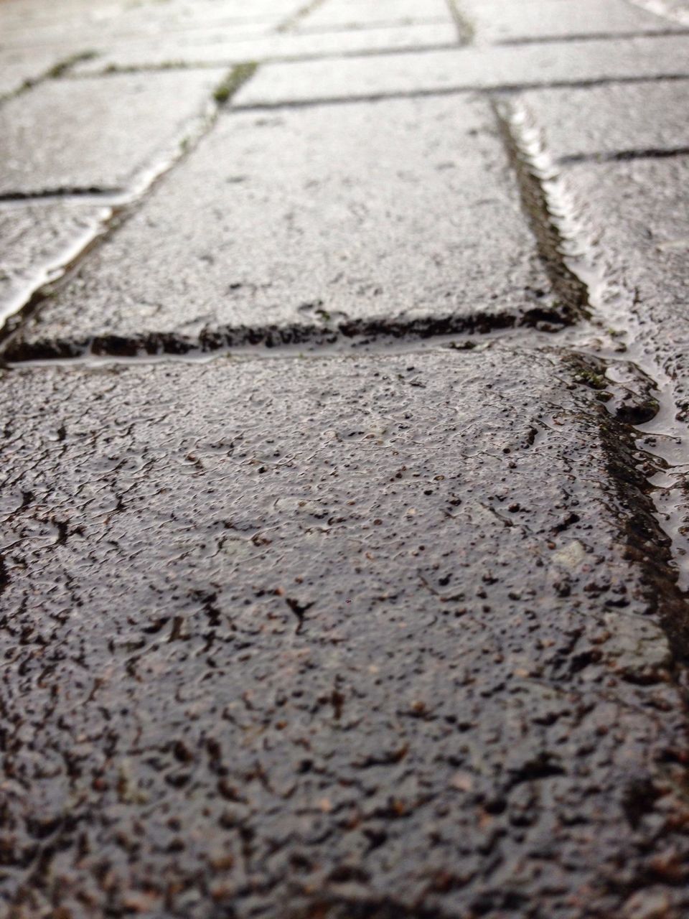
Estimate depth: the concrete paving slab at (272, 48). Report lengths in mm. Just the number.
614
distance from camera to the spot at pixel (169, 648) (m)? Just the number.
0.290
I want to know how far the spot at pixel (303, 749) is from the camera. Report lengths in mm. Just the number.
278
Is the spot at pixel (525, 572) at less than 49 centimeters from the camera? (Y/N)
Y
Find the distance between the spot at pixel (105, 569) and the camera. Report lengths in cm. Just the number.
30.2
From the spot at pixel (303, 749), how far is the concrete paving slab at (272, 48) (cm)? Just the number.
44.0
